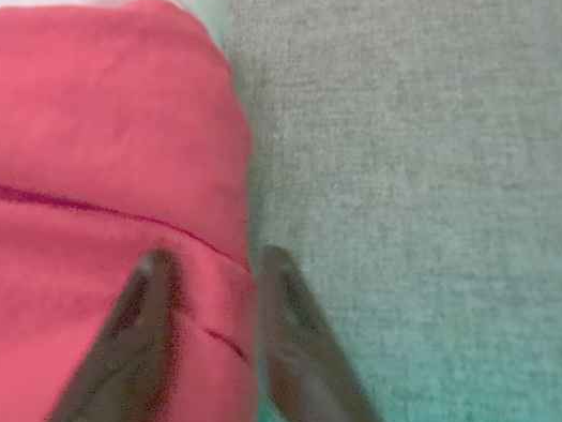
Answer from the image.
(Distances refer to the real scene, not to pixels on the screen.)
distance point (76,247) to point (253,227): 1.7 inches.
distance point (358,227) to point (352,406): 2.1 inches.
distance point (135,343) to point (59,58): 2.3 inches.
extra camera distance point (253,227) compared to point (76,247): 1.2 inches.
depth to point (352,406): 2.7 inches.
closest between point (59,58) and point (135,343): Point (135,343).
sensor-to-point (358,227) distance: 4.7 inches.
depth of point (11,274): 3.5 inches.
